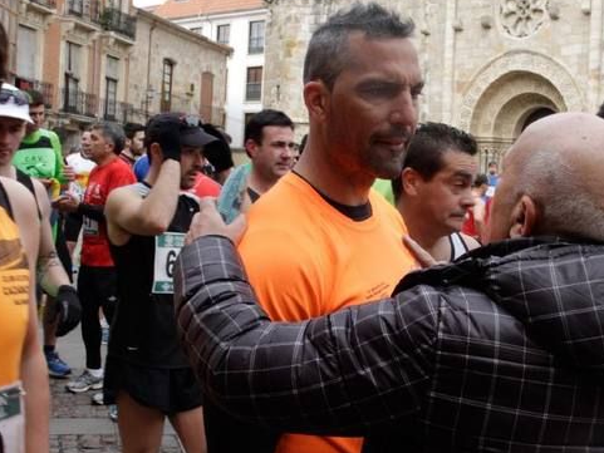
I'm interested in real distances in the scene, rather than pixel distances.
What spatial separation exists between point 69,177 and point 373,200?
21.4ft

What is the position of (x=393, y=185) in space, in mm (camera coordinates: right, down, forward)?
(483, -218, 4278)

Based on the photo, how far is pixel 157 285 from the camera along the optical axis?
4153mm

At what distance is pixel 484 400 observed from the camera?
1.44m

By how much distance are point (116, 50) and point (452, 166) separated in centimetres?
3350

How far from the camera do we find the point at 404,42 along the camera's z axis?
2172 millimetres

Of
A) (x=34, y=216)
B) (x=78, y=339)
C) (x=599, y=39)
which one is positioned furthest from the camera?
(x=599, y=39)

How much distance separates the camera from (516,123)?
2139 cm

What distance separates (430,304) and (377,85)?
2.75ft

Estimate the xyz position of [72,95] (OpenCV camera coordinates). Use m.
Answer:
(-9.16, -5.22, 33.08)

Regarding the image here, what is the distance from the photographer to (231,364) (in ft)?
5.02

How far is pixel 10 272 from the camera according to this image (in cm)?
211

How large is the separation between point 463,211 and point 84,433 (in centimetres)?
340

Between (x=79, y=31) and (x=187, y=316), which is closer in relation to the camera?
(x=187, y=316)

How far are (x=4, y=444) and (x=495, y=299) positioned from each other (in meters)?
1.28

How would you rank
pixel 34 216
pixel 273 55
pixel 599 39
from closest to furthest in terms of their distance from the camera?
pixel 34 216
pixel 599 39
pixel 273 55

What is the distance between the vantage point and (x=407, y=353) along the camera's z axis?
4.68 feet

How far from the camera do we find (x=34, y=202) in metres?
2.44

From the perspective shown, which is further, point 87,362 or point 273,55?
point 273,55

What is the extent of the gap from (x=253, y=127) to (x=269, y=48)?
21.4m

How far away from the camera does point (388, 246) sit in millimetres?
2286

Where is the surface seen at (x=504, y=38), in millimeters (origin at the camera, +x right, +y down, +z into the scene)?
(5174, -4820, 20674)
